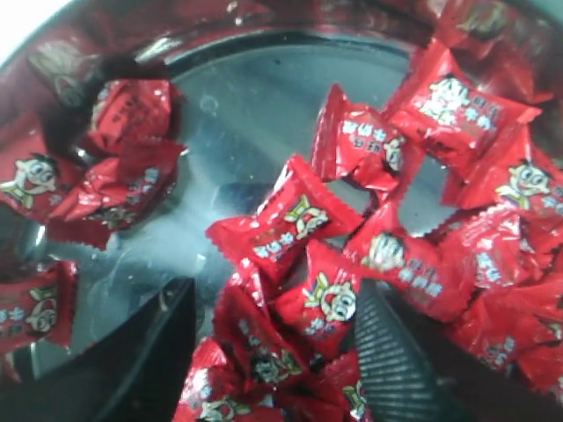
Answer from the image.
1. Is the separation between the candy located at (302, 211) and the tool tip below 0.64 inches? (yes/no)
No.
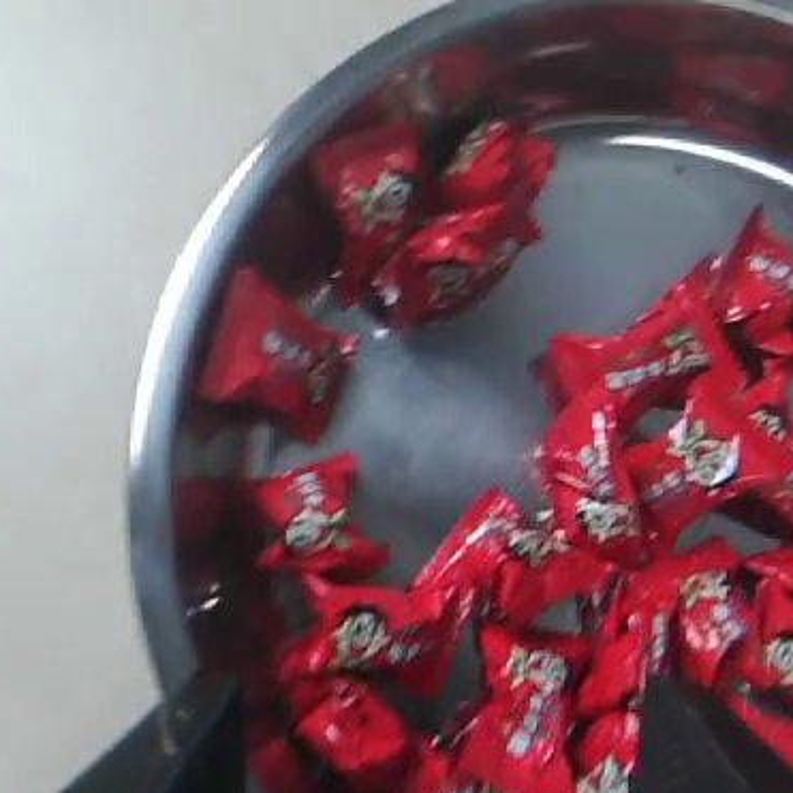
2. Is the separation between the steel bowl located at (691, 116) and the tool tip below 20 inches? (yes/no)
Yes.
